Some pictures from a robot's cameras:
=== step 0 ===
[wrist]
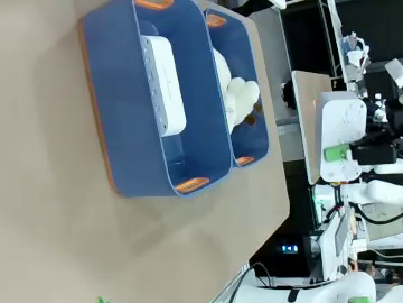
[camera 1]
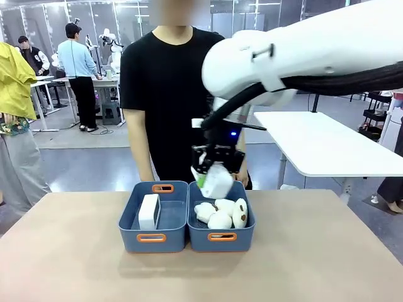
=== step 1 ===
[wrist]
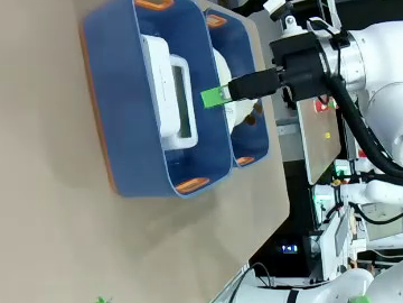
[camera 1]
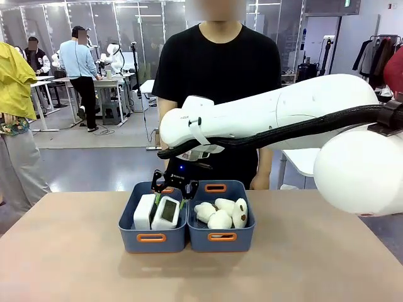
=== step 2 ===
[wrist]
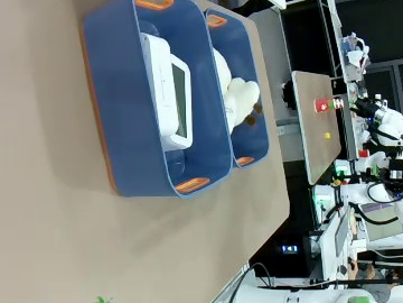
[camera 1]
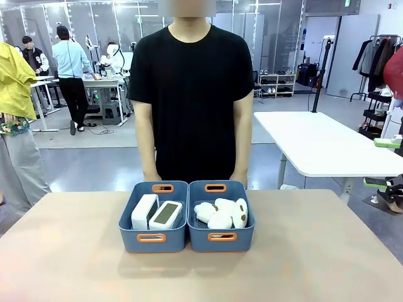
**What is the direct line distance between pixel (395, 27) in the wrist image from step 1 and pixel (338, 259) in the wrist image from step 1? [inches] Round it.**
76 inches

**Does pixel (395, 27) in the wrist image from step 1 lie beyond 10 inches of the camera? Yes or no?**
Yes

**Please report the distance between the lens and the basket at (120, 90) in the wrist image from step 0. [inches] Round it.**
19 inches

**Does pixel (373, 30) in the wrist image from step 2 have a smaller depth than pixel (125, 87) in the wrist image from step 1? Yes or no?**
No

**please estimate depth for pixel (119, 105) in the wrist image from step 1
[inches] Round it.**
19 inches

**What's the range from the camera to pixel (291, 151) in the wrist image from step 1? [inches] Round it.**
100 inches

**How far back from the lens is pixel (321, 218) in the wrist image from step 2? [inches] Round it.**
80 inches

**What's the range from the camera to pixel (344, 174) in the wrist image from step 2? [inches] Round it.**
97 inches

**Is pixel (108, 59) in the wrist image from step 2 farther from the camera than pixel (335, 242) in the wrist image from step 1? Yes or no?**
No

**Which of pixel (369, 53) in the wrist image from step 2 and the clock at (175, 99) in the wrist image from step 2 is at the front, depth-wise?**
The clock at (175, 99) in the wrist image from step 2

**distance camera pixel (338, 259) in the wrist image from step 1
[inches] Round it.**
87 inches

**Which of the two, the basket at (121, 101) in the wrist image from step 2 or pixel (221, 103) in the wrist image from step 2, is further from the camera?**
Pixel (221, 103) in the wrist image from step 2

